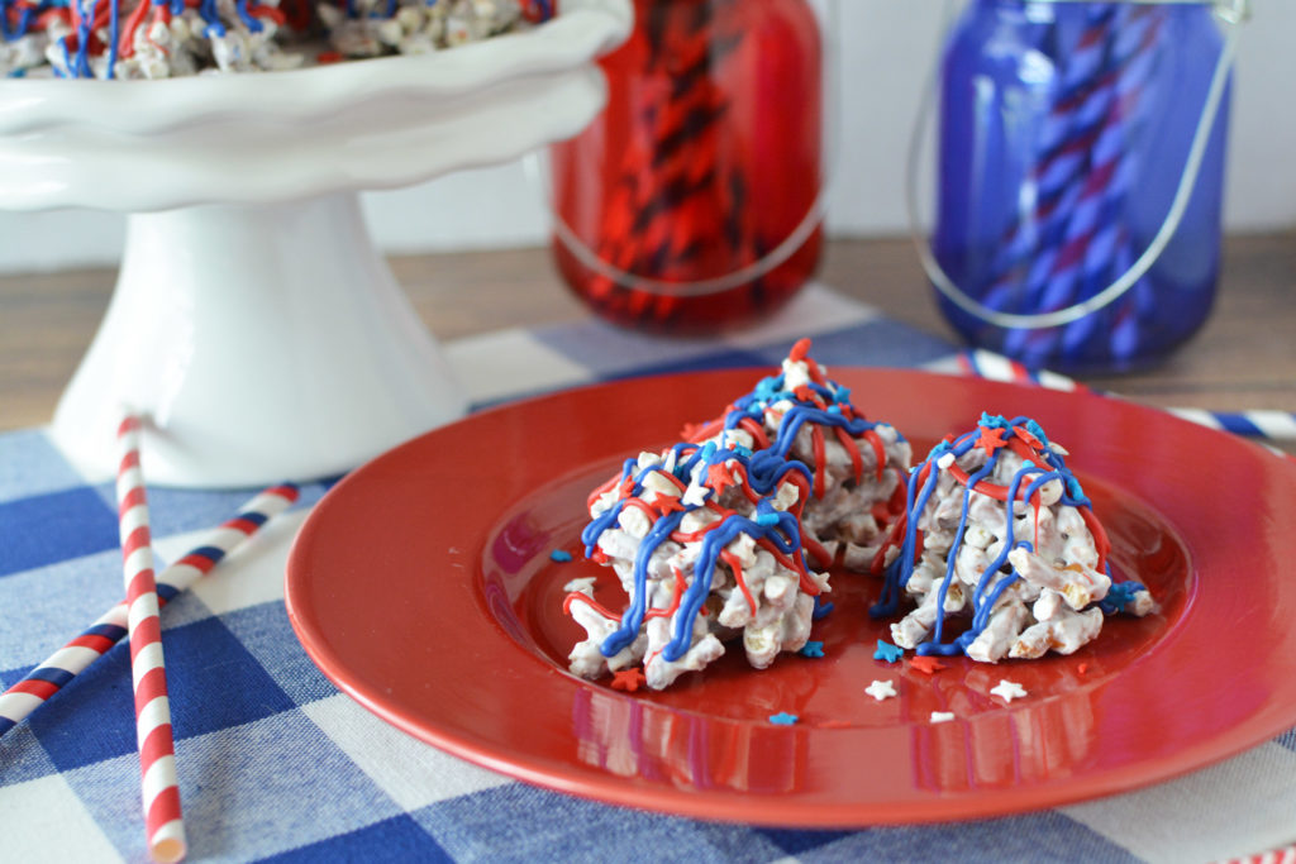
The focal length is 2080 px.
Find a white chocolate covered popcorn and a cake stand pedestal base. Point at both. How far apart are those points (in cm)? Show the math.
White chocolate covered popcorn: pixel (1001, 550), depth ~ 44.2 cm
Cake stand pedestal base: pixel (255, 352), depth ~ 58.0 cm
Gap across the image ~ 19.0 cm
Depth gap = 58.0 - 44.2 = 13.8 cm
Distance = sqrt(gap across the image**2 + depth gap**2) = sqrt(19.0**2 + 13.8**2) = 23.5 cm
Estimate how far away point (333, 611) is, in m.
0.442
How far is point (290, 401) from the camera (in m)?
0.582
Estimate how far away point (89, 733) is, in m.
0.460
